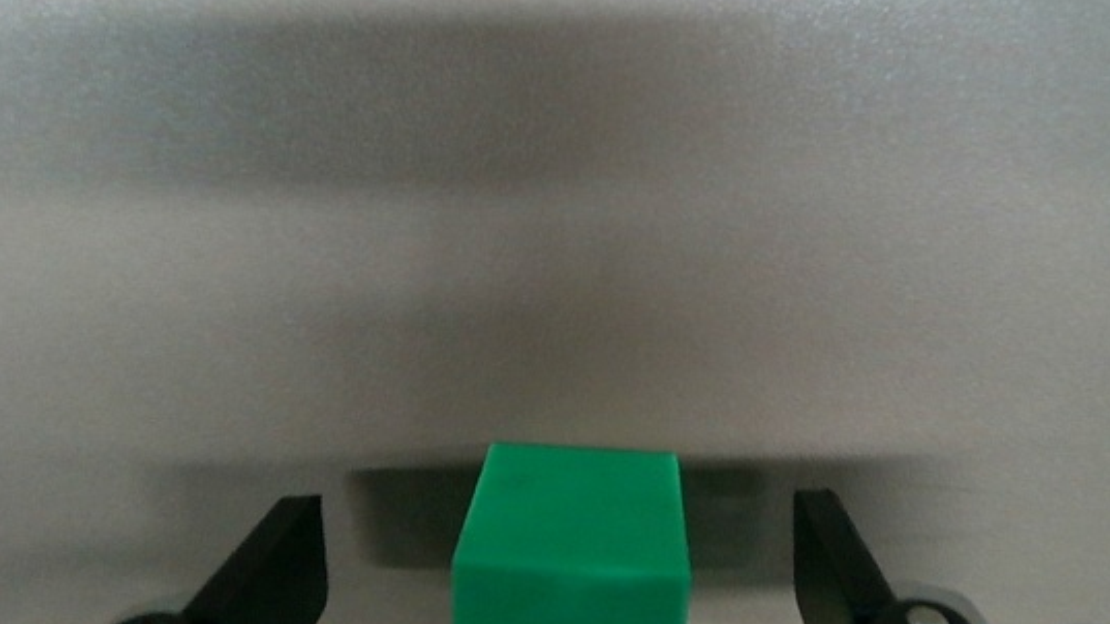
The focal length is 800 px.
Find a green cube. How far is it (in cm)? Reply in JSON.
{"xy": [573, 563], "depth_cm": 11.9}
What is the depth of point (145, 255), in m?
0.139
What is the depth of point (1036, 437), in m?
0.143
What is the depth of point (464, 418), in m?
0.145
